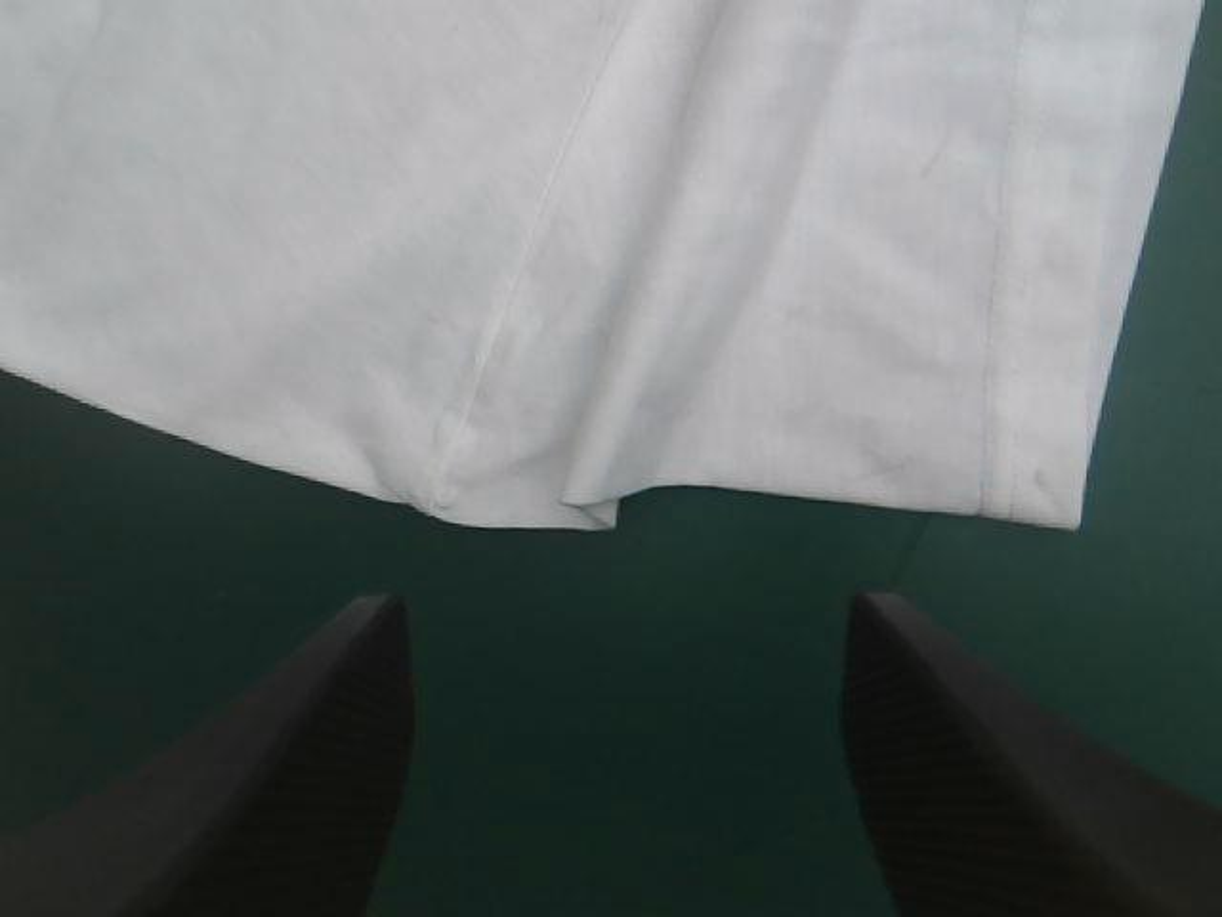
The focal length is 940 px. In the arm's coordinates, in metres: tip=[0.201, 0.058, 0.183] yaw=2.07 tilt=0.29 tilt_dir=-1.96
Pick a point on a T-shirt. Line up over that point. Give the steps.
T-shirt: pixel (575, 251)
Where the gripper would land: (698, 486)
Gap right in the picture ≈ -0.031 m
Gap up in the picture ≈ 0.057 m
Picture right, in the arm's axes = (cos(yaw), sin(yaw)) = (cos(2.07), sin(2.07)) = (-0.479, 0.878)
Picture up, in the arm's axes = (-sin(yaw), cos(yaw)) = (-0.878, -0.479)
Move = gap right × picture right + gap up × picture up = -0.031 × (-0.479, 0.878) + 0.057 × (-0.878, -0.479) = (-0.035, -0.055) m
New position = tip + move = (0.201, 0.058) + (-0.035, -0.055) = (0.166, 0.003) m
Length of the move = √((-0.035)² + (-0.055)²) = 0.065 m
Lined up already (within 0.02 m)? 0.065 ≥ 0.02, so no
